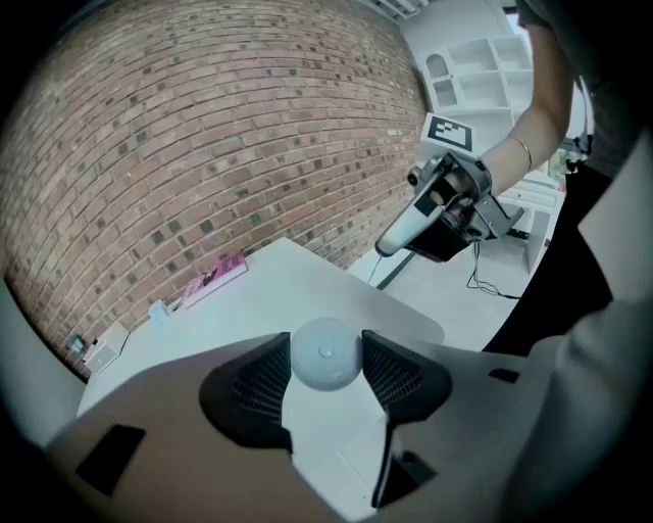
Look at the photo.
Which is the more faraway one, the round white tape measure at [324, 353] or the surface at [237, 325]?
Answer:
The surface at [237, 325].
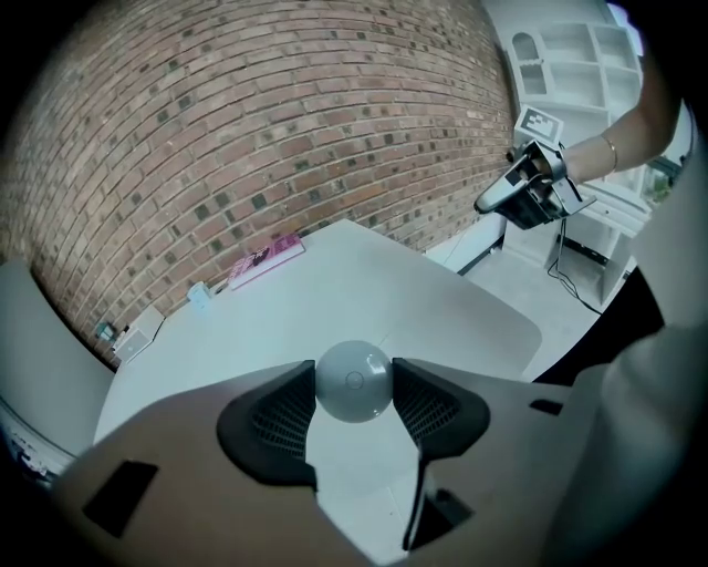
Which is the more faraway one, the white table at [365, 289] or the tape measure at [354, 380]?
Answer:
The white table.
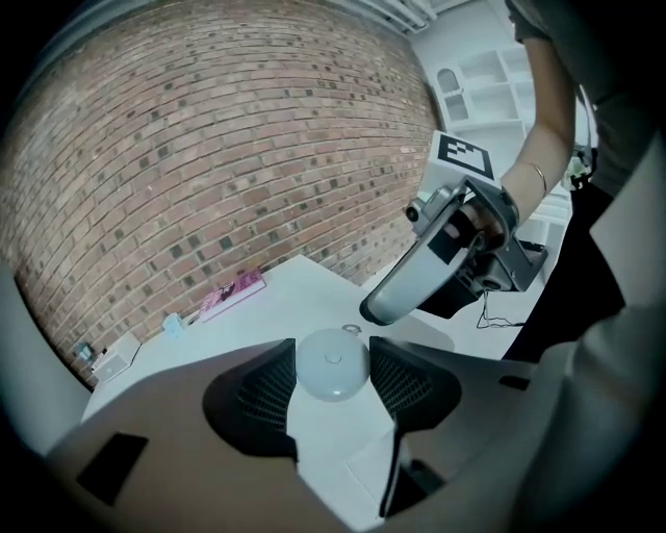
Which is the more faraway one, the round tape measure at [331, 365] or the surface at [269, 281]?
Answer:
The surface at [269, 281].
